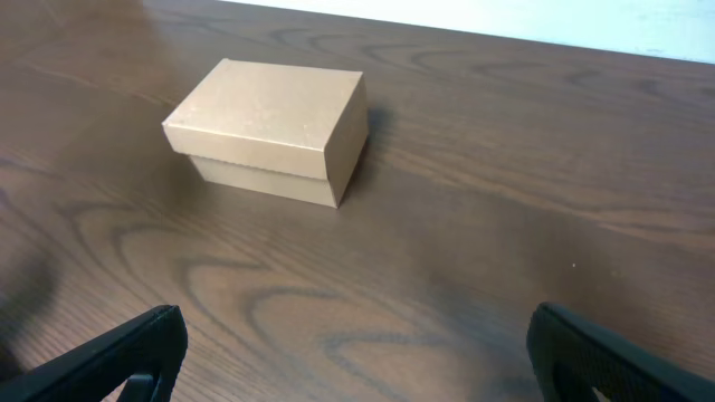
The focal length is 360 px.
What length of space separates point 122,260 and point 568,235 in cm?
50.2

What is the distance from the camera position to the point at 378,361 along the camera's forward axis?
0.327 meters

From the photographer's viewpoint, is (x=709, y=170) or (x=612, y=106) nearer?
(x=709, y=170)

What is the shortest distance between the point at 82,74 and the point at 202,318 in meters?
0.615

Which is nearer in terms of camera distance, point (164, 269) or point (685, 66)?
point (164, 269)

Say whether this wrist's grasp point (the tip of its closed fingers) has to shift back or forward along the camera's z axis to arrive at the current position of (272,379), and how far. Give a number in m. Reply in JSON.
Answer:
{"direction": "forward", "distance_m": 0.232}

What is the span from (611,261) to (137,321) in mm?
414

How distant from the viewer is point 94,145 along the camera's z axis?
557mm

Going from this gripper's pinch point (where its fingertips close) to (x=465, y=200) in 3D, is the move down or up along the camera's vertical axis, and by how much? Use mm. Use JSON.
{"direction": "up", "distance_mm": 34}

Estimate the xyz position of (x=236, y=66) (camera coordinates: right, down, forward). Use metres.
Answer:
(-0.150, -0.170, 0.461)

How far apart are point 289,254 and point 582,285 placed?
298mm

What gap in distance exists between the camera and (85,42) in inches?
30.61

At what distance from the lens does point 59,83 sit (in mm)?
684

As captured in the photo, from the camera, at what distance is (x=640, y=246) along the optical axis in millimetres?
364

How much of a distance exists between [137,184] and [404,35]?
50.3cm

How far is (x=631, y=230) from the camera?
376mm

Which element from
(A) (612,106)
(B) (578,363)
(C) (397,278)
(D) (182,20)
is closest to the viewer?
(B) (578,363)

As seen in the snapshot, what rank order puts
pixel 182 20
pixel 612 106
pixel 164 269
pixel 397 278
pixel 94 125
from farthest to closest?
pixel 182 20 → pixel 94 125 → pixel 612 106 → pixel 164 269 → pixel 397 278

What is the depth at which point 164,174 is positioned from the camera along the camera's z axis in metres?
0.502

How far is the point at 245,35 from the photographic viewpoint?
71.8 centimetres

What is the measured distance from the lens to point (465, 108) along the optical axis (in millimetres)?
517

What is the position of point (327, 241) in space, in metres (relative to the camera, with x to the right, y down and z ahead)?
(-0.030, 0.048, 0.408)

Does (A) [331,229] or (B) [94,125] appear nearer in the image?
(A) [331,229]

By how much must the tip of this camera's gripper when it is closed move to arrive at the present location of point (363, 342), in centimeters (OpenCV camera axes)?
(0.9, 9.9, 24.3)

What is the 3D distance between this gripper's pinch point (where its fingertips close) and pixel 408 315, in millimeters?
271

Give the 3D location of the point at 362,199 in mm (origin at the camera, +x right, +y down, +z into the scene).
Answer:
(10, 0, 439)

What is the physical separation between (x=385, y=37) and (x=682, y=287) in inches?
21.77
